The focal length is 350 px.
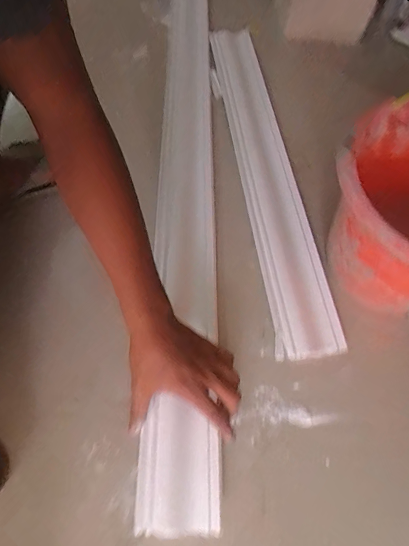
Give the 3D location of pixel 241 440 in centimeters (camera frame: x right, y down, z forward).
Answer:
(4.5, 20.6, 43.3)

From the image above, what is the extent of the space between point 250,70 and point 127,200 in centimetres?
60.3

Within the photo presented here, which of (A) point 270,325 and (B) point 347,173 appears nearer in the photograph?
(B) point 347,173

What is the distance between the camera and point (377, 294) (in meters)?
0.484

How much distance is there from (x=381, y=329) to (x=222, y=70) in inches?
26.41

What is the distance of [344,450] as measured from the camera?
1.421 feet

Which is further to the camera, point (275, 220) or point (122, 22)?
point (122, 22)

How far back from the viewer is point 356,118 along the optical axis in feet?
2.011

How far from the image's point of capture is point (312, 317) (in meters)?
0.508

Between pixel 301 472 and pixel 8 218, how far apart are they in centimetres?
58.1

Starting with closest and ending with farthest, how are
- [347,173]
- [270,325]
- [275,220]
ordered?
[347,173] < [270,325] < [275,220]

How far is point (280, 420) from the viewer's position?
446mm

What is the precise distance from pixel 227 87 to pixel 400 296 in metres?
0.580

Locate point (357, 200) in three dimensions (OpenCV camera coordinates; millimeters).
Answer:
(163, -78, 375)

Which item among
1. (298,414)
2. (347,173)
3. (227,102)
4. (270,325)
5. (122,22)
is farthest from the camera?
(122,22)

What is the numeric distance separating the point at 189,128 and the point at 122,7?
1.789 ft

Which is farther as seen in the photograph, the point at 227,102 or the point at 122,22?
the point at 122,22

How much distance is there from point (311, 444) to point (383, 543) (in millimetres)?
119

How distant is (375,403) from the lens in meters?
0.452

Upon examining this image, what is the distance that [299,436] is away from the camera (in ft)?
1.445

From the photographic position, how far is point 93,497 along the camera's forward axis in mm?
389

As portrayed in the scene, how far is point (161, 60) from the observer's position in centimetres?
83.2

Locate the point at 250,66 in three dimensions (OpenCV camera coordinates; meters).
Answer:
(0.106, -0.478, 0.811)
